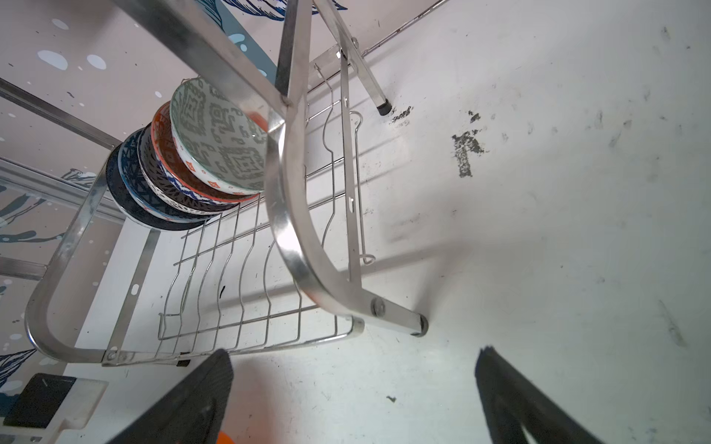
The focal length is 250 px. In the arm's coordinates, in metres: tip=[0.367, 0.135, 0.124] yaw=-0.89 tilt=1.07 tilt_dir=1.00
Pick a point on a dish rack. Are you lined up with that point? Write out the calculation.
Dish rack: pixel (317, 296)
Where the gripper would land if lowered vertically: (430, 364)
Error right in the image ≈ -0.011 m
Error up in the image ≈ 0.022 m
Image right, in the arm's axes = (cos(yaw), sin(yaw)) = (cos(-0.89), sin(-0.89)) = (0.629, -0.777)
Image up, in the arm's axes = (-sin(yaw), cos(yaw)) = (0.777, 0.629)
Move = error right · image right + error up · image up = -0.011 · (0.629, -0.777) + 0.022 · (0.777, 0.629) = (0.010, 0.022) m
Target = tip + move = (0.367, 0.135) + (0.010, 0.022) = (0.377, 0.157) m
Distance to move = √(0.010² + 0.022²) = 0.024 m
Lined up (within 0.02 m)? 0.024 ≥ 0.02, so no
